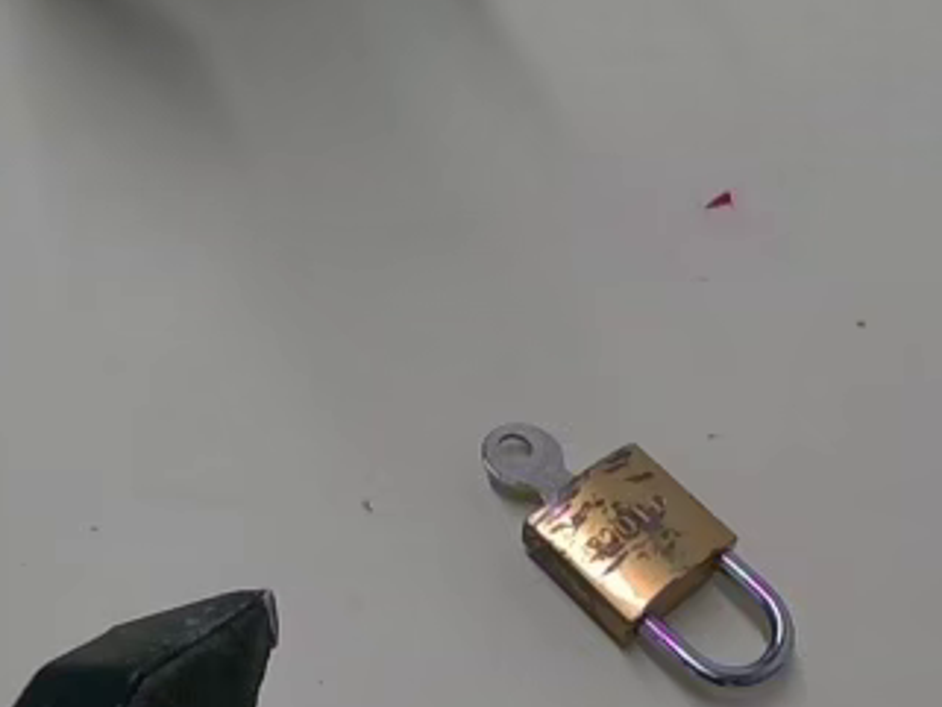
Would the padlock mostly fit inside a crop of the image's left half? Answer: No.
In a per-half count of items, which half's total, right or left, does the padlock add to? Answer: Right.
